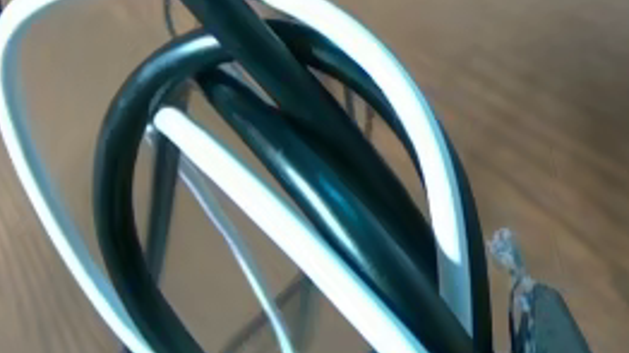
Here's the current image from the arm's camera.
point (428, 39) distance from lens: 431 mm
point (111, 8) vs point (464, 30) nearer: point (464, 30)
point (464, 75) camera range: 396 mm
point (140, 27) depth from viewpoint: 642 mm
camera depth of point (44, 250): 516 mm
point (464, 75) → point (140, 27) length: 331 mm
